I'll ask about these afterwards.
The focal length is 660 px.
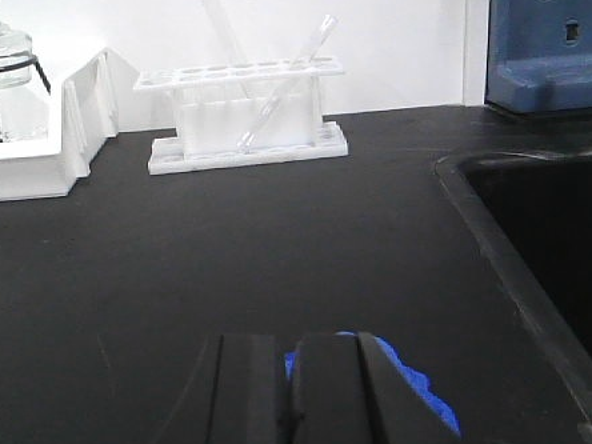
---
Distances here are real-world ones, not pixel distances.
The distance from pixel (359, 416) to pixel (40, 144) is 592 mm.
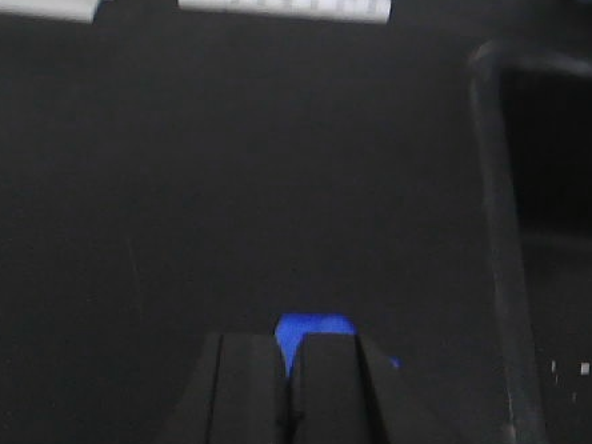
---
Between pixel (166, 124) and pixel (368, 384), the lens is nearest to pixel (368, 384).
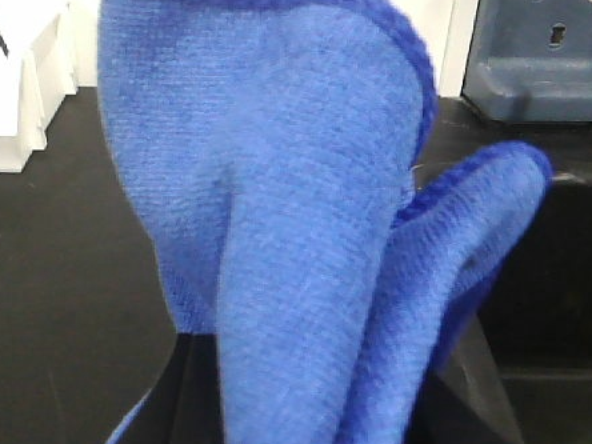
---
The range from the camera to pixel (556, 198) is 659 mm.
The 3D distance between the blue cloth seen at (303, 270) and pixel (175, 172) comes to 29 mm.
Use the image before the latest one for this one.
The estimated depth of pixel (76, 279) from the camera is 459 mm.
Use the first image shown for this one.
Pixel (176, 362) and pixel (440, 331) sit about 166 mm from each other.
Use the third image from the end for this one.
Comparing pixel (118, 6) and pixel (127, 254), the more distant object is pixel (118, 6).
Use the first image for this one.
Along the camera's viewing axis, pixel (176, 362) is 411 mm out.
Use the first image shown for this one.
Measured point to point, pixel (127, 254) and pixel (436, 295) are 252 mm apart.
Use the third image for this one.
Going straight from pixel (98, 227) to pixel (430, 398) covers 508 mm.
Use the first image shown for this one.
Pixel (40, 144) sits 622 mm from the camera.
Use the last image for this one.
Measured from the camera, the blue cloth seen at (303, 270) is 88 mm away.
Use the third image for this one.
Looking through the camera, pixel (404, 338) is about 93 mm away.
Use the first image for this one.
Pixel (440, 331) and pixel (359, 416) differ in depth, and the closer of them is pixel (359, 416).
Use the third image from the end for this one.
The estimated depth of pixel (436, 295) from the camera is 457 mm.
